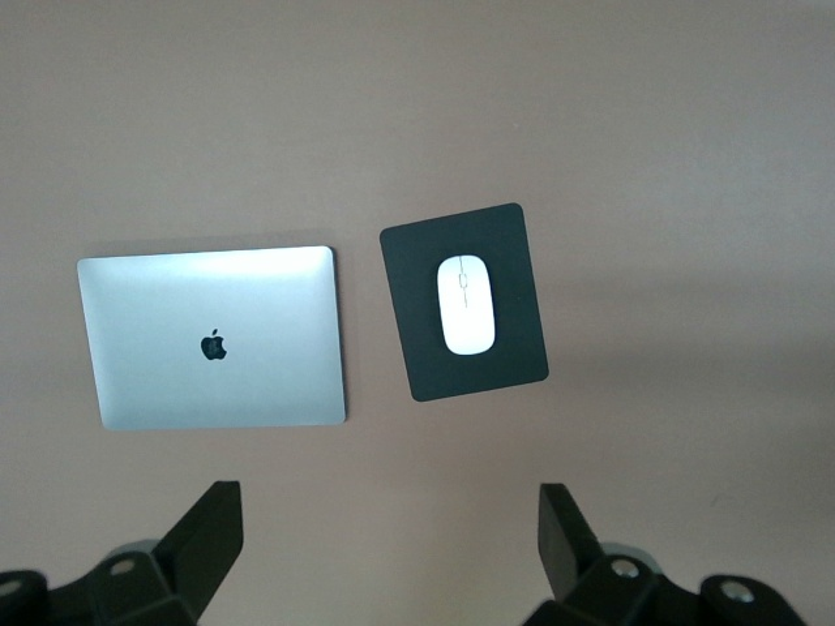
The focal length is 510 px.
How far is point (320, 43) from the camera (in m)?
0.549
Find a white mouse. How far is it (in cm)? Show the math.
Location: (465, 296)
Endpoints: (461, 255), (471, 354)
Size in the image = √((471 − 461)² + (354 − 255)²) = 100 px
Real size ≈ 11.2 cm
Distance from the camera = focal length × real size ÷ size in the image = 510 × 11.2 ÷ 100 = 57.1 cm
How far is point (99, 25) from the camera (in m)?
0.555
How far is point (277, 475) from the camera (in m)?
0.629
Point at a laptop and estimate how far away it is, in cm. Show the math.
Location: (206, 339)
Endpoints: (90, 347), (338, 334)
Size in the image = √((338 − 90)² + (347 − 334)²) = 248 px
Real size ≈ 30.4 cm
Distance from the camera = focal length × real size ÷ size in the image = 510 × 30.4 ÷ 248 = 62.5 cm
